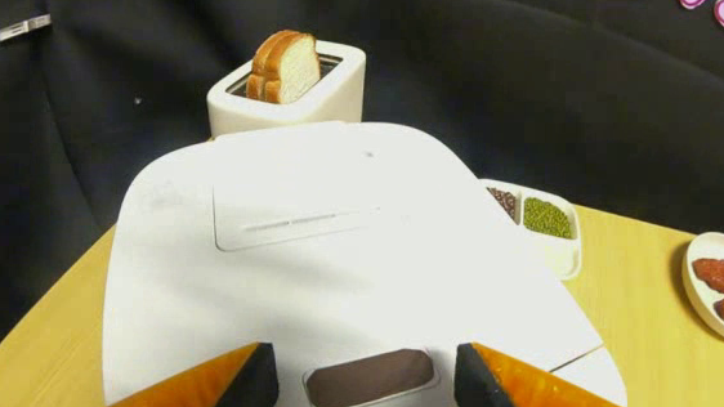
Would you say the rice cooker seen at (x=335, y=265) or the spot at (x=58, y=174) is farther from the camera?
The spot at (x=58, y=174) is further.

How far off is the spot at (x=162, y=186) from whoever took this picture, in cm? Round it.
25 cm or so.

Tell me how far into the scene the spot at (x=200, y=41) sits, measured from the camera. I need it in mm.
Looks like 603 mm.

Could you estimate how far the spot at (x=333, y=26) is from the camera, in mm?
Its depth is about 546 mm.

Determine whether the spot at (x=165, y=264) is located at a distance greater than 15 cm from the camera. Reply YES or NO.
YES

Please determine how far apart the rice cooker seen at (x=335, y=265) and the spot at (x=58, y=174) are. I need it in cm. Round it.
Approximately 79 cm.

